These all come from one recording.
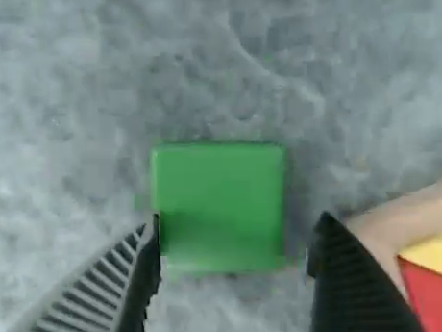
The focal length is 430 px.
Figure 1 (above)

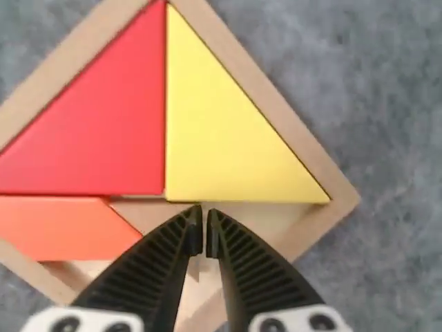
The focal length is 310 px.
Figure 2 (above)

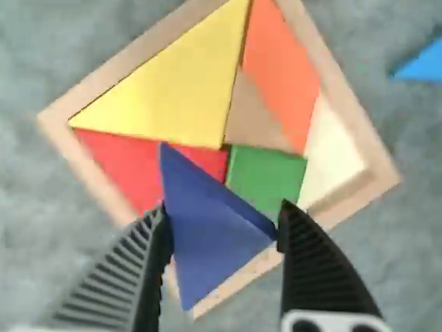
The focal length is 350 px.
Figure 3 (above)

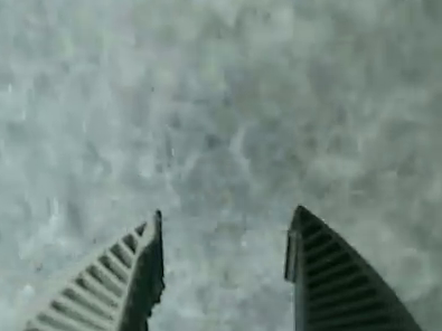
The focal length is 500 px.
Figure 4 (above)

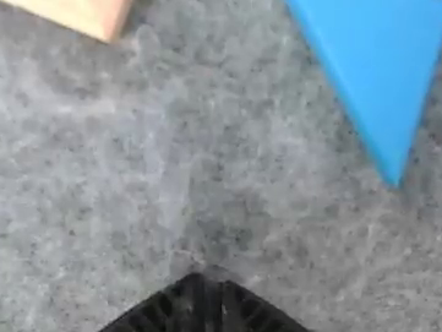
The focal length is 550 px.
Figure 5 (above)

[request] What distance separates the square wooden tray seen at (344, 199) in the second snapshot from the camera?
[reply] 13.3 centimetres
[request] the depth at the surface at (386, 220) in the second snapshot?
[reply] 14.9 centimetres
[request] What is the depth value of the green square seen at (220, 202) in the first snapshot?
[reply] 11.7 centimetres
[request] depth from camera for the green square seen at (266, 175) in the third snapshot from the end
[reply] 16.1 centimetres
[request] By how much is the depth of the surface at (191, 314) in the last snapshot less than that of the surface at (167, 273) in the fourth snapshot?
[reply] 3.7 centimetres
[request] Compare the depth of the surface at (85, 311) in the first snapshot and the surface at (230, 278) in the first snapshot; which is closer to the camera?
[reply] The surface at (85, 311) in the first snapshot
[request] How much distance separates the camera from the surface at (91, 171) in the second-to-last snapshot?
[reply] 13.7 centimetres
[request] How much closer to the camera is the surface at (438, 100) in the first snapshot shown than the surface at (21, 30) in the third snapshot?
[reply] 3.6 centimetres
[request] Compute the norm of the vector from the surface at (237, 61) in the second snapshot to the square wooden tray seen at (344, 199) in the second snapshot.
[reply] 7.2 centimetres
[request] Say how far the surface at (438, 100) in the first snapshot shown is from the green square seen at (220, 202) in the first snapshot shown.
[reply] 6.5 centimetres
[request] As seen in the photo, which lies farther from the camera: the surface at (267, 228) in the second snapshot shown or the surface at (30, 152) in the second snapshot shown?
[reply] The surface at (267, 228) in the second snapshot shown
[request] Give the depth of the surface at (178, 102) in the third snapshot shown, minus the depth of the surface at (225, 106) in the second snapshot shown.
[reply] 3.9 centimetres
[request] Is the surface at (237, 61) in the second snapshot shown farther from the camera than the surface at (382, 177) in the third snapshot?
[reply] No
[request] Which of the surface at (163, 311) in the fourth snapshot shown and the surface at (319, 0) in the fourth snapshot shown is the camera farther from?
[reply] The surface at (163, 311) in the fourth snapshot shown
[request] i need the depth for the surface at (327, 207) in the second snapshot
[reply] 13.3 centimetres
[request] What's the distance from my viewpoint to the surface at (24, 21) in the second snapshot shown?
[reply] 10.8 centimetres
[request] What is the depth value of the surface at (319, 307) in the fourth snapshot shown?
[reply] 9.5 centimetres
